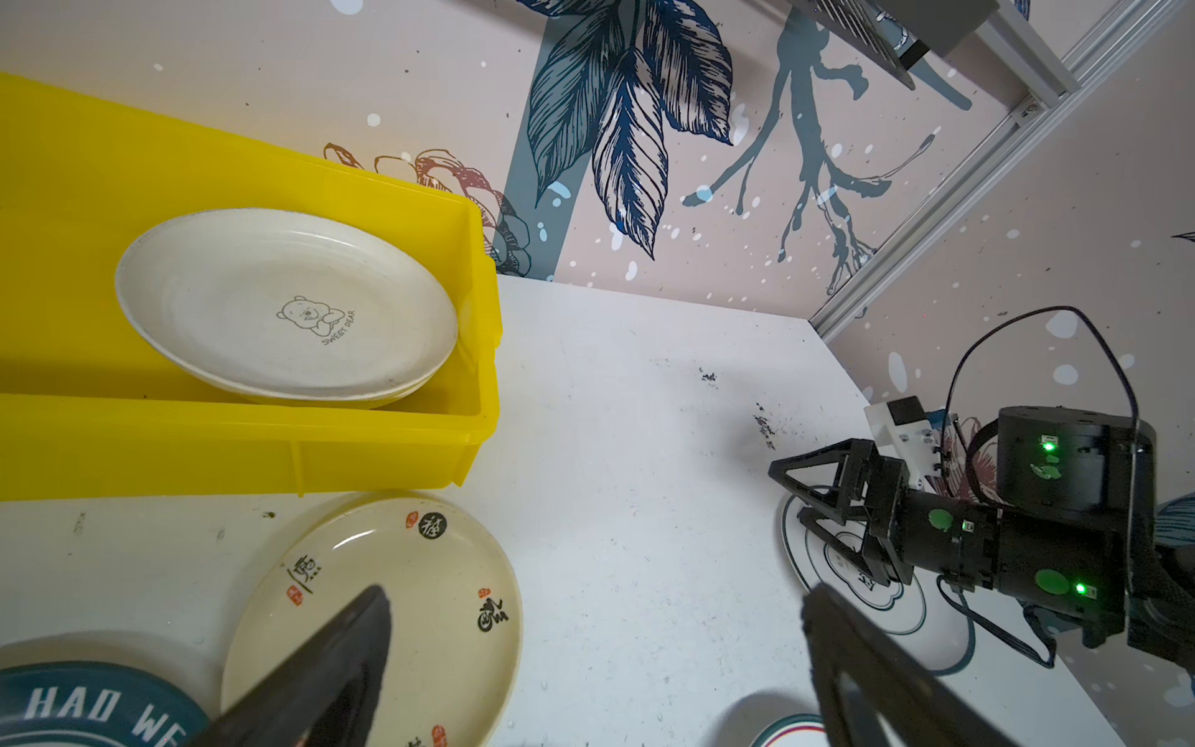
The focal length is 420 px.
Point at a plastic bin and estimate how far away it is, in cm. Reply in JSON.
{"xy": [114, 424], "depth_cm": 18.5}
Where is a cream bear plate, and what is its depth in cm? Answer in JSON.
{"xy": [280, 302], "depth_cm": 30.8}
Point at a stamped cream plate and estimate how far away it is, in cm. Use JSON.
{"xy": [412, 546], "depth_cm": 28.3}
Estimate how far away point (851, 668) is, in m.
0.078
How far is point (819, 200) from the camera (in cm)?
61.1
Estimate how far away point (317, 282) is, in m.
0.337
